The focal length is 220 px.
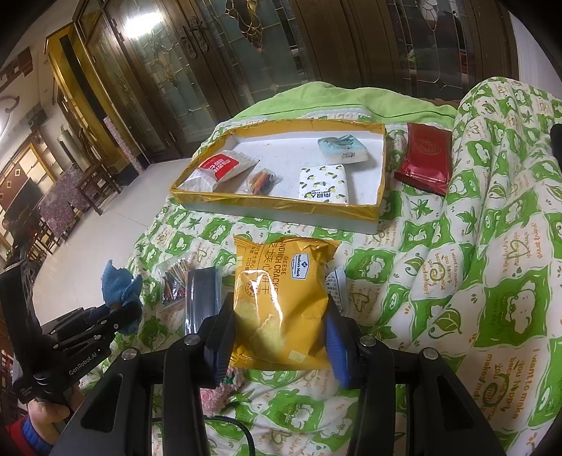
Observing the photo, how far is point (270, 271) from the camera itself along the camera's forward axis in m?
0.11

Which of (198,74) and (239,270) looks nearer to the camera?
(239,270)

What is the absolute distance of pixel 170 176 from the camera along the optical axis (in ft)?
5.79

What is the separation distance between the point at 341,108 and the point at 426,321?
14.02 inches

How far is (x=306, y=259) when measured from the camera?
107 millimetres

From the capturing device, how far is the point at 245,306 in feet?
0.34

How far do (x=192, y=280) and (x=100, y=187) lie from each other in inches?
118.19

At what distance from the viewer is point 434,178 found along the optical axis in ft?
0.69

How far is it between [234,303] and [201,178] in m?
0.24

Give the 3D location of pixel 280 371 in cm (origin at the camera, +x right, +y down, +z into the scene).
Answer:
(0.0, 11.7, 15.0)

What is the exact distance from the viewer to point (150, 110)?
1587 mm

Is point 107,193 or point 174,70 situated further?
point 107,193

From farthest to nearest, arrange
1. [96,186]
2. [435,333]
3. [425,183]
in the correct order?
[96,186] > [425,183] > [435,333]

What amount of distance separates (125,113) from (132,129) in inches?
9.48

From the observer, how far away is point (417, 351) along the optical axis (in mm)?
97

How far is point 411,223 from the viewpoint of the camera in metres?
0.20

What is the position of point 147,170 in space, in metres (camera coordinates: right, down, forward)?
(-1.571, -0.704, 2.192)

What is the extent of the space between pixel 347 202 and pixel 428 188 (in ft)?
0.35

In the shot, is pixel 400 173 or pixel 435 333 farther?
pixel 400 173

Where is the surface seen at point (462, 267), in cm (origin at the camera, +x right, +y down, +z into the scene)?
(13.9, 2.7, 12.2)

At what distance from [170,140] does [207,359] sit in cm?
225.2

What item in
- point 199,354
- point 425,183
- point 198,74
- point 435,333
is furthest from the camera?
point 198,74

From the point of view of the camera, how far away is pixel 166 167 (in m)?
1.99
